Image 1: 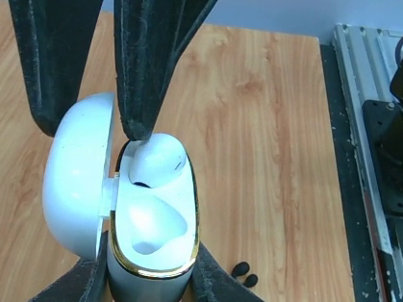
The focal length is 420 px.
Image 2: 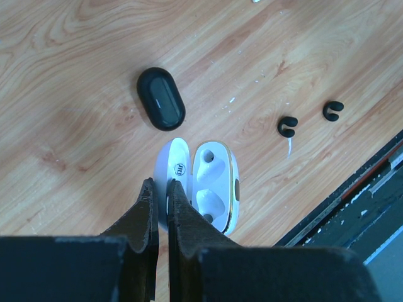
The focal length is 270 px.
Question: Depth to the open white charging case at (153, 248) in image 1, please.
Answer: 100 mm

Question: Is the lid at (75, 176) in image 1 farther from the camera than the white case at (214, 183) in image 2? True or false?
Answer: false

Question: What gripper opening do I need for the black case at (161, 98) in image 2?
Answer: 39 mm

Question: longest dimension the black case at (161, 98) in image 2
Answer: 67 mm

